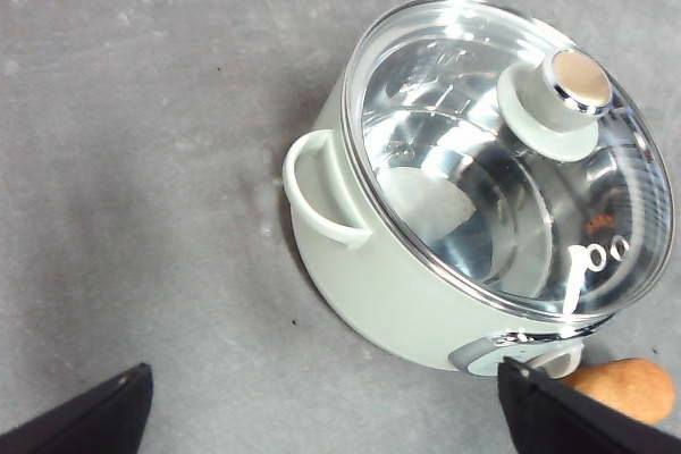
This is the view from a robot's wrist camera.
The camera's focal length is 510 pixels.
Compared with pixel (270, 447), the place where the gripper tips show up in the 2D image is higher.
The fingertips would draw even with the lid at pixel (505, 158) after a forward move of 32.7 cm.
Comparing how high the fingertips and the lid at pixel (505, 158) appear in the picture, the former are lower.
